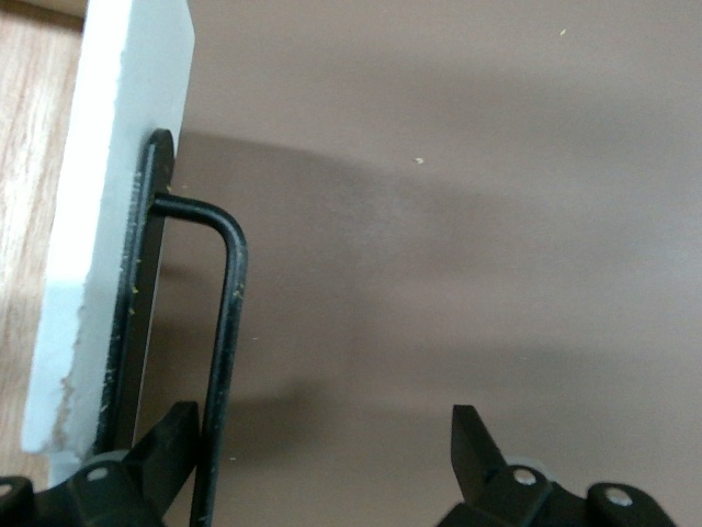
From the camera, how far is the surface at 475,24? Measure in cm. 30.9 cm
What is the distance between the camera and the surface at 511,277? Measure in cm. 31.1 cm
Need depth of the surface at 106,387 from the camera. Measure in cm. 12.6 cm
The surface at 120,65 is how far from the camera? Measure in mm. 116 mm
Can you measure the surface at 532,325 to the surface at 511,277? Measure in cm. 3.9 cm
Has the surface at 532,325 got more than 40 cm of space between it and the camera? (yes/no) no
